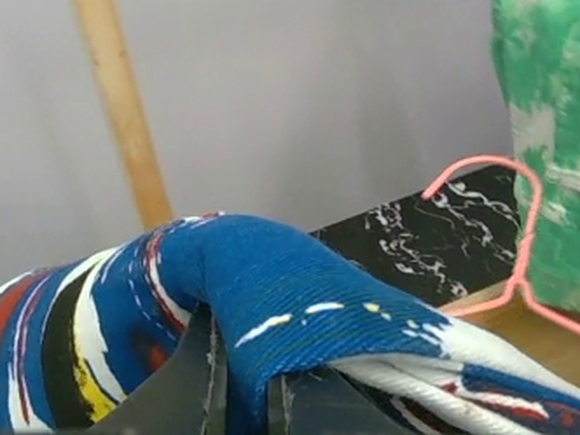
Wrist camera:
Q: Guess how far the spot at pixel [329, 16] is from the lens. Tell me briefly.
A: Depth: 0.79 metres.
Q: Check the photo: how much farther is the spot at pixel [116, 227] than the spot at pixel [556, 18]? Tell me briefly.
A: 0.30 metres more distance.
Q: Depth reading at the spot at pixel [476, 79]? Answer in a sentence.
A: That's 0.93 metres.
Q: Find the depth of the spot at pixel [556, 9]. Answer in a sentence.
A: That's 0.51 metres.
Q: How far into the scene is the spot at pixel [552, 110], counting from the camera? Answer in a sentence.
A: The spot at pixel [552, 110] sits about 0.53 metres away.
